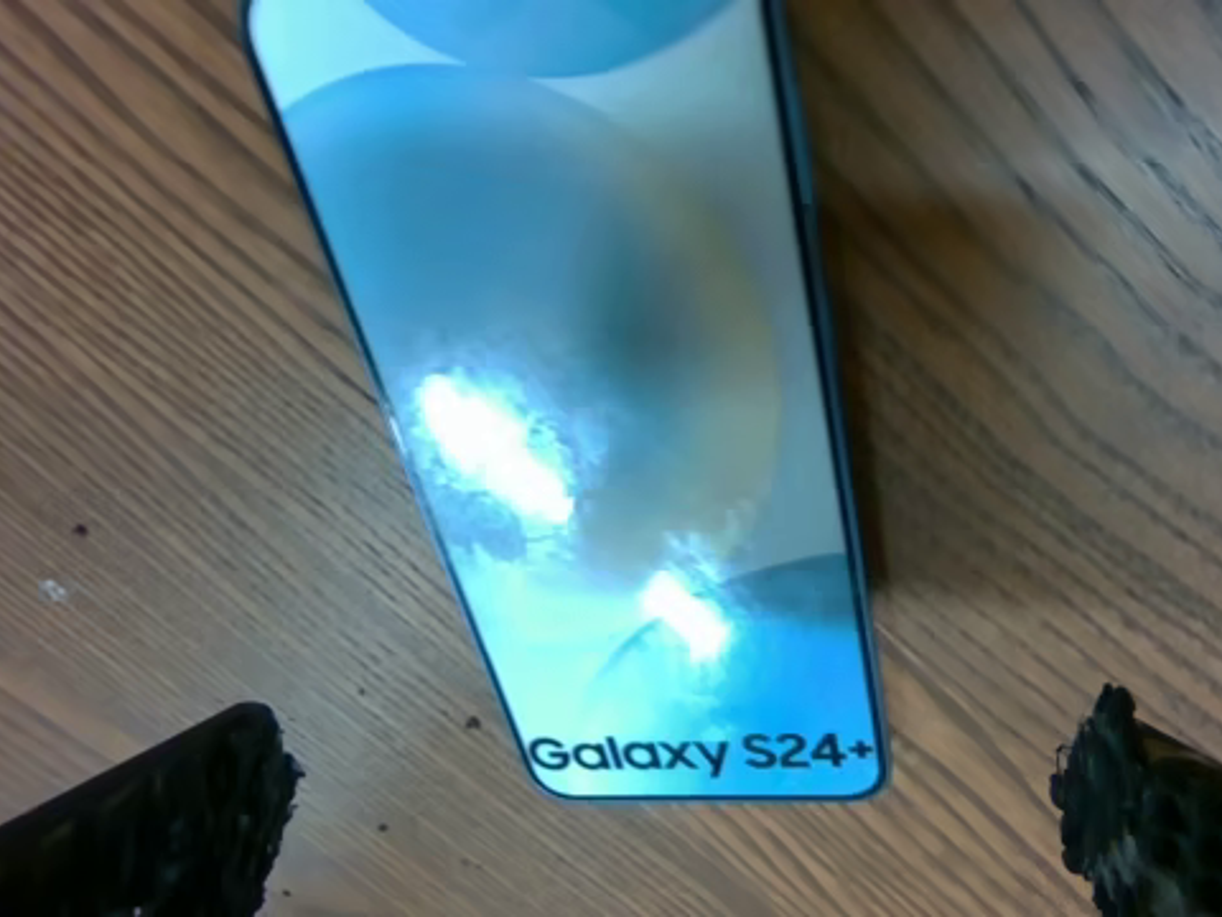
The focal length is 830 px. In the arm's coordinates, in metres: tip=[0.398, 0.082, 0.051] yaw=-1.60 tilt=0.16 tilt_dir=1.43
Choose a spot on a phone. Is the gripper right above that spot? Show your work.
Phone: pixel (546, 143)
Spot straight below the gripper: (731, 544)
Offset right in the picture ≈ -0.028 m
Offset up in the picture ≈ 0.061 m
Picture right, in the arm's axes = (cos(yaw), sin(yaw)) = (cos(-1.60), sin(-1.60)) = (-0.029, -1.000)
Picture up, in the arm's axes = (-sin(yaw), cos(yaw)) = (1.000, -0.029)
Move = offset right * picture right + offset up * picture up = -0.028 * (-0.029, -1.000) + 0.061 * (1.000, -0.029) = (0.062, 0.026) m
New position = tip + move = (0.398, 0.082) + (0.062, 0.026) = (0.460, 0.108) m
Distance to move = sqrt(0.062^2 + 0.026^2) = 0.067 m
Lined up (within 0.02 m)? 0.067 >= 0.02, so no
